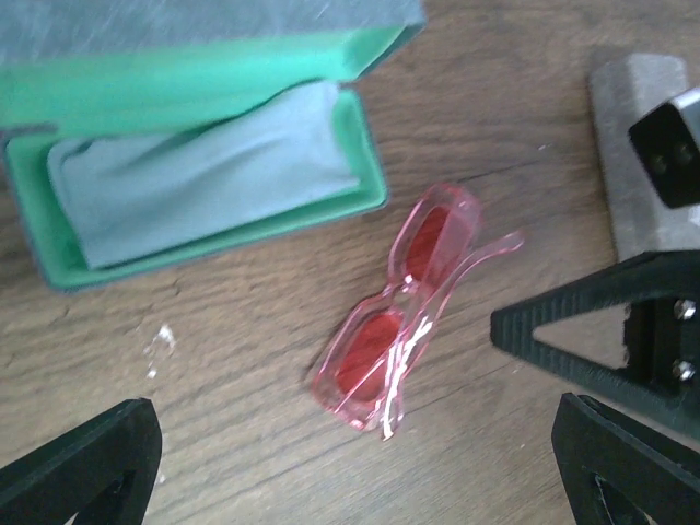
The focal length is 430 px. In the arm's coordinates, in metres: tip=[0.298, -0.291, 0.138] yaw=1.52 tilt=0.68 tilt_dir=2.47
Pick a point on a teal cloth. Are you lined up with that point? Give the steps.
Teal cloth: pixel (137, 196)
Spot straight below the gripper: (247, 361)
Error right in the picture ≈ -0.051 m
Error up in the picture ≈ 0.076 m
Picture right, in the arm's axes = (cos(yaw), sin(yaw)) = (cos(1.52), sin(1.52)) = (0.051, 0.999)
Picture up, in the arm's axes = (-sin(yaw), cos(yaw)) = (-0.999, 0.051)
Move = error right × picture right + error up × picture up = -0.051 × (0.051, 0.999) + 0.076 × (-0.999, 0.051) = (-0.079, -0.047) m
Goal = tip + move = (0.298, -0.291) + (-0.079, -0.047) = (0.219, -0.338) m
Length of the move = √((-0.079)² + (-0.047)²) = 0.092 m
Lined up (within 0.02 m)? 0.092 ≥ 0.02, so no
